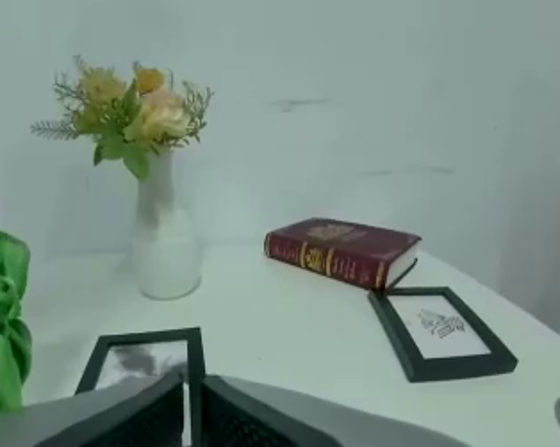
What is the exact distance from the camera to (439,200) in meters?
0.66

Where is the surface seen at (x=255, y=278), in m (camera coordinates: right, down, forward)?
(-0.034, 0.084, 0.405)

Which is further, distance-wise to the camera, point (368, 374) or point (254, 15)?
point (254, 15)

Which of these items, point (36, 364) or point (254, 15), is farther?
point (254, 15)

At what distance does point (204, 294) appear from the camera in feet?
1.16

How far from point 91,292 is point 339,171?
531 millimetres

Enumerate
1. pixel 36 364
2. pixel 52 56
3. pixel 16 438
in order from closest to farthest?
pixel 16 438
pixel 36 364
pixel 52 56

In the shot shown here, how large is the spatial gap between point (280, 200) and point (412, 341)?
0.39 metres

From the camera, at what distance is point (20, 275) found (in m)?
0.12

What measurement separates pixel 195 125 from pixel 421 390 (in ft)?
1.21

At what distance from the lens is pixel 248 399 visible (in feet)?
0.25

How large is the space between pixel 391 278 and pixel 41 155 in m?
0.71

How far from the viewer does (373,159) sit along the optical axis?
60.2cm

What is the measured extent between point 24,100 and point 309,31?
641mm

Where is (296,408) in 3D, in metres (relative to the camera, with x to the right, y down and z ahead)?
(0.008, 0.056, 0.074)

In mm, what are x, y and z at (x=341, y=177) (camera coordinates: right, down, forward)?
(131, -98, 593)

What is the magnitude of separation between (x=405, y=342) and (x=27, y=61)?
0.83 metres

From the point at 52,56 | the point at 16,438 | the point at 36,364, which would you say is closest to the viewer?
the point at 16,438

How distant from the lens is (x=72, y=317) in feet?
0.88

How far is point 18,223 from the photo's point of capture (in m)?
0.45

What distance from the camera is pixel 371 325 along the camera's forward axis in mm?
292

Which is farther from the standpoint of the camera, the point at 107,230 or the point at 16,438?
the point at 107,230

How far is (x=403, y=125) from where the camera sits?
60.4cm
